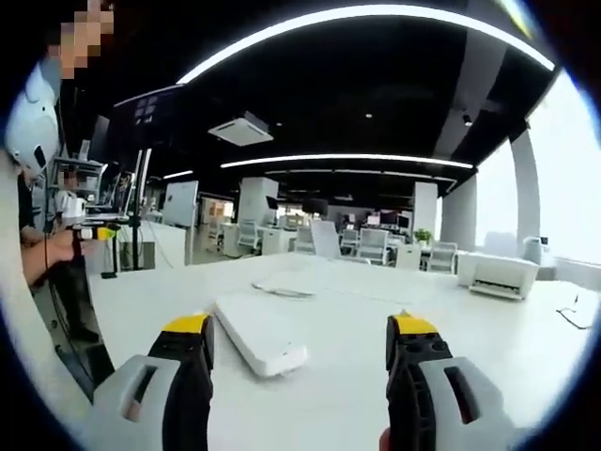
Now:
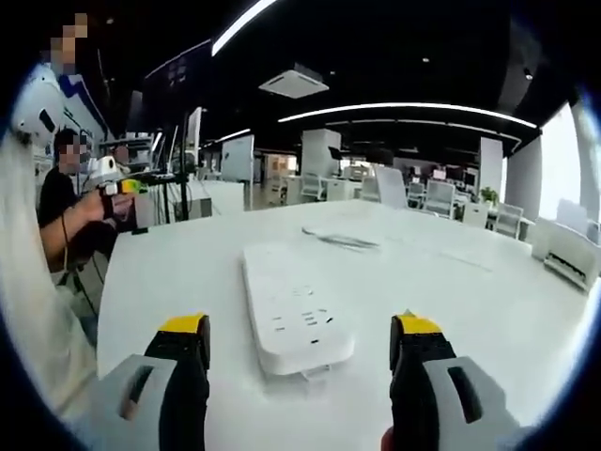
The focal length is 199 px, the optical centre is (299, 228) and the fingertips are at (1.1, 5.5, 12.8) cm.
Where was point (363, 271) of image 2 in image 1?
[306, 315]
